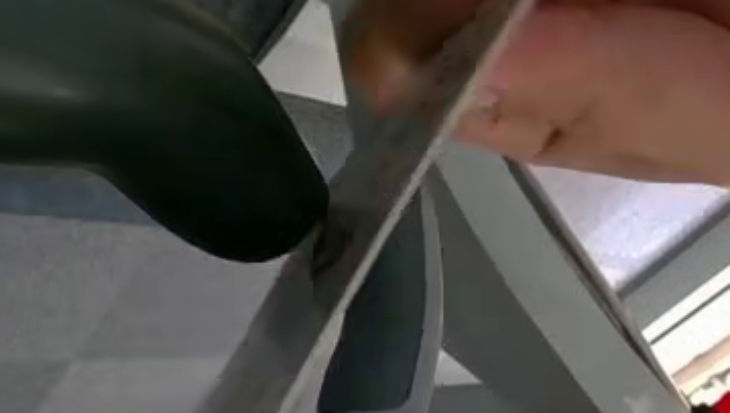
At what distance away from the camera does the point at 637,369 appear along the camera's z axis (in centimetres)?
125.0

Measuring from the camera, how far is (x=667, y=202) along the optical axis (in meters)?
2.906

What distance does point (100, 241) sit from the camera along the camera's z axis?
5.877 ft

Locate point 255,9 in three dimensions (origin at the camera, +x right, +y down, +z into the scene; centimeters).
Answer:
(-18.2, -31.9, 148.7)

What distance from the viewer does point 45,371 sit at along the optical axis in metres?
2.090

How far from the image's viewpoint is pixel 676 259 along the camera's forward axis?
10.934 feet

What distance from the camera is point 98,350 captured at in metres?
2.115

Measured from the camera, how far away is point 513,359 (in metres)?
1.177

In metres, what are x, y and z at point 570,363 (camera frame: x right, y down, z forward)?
(0.268, 0.206, 1.139)

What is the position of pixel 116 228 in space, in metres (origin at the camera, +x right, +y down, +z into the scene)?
(-0.509, 0.048, 1.786)

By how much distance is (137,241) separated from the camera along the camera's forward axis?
1.845 meters

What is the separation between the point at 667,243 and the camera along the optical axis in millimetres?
3192
